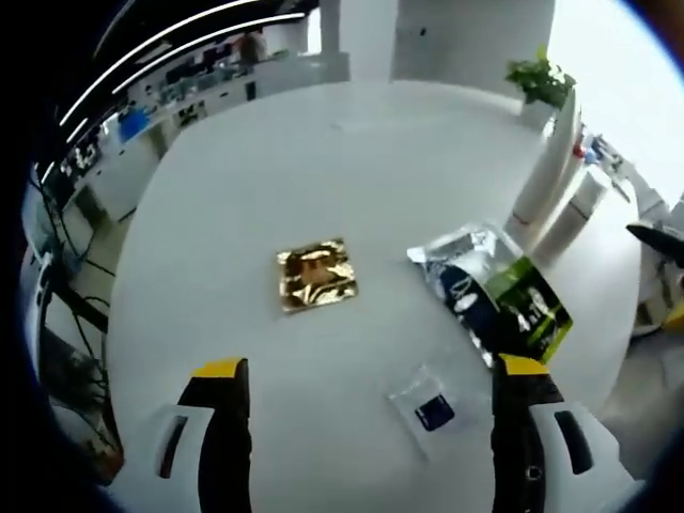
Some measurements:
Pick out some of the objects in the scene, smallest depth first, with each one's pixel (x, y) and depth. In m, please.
- small clear plastic packet: [436, 410], 0.127 m
- gold foil packet: [316, 274], 0.190 m

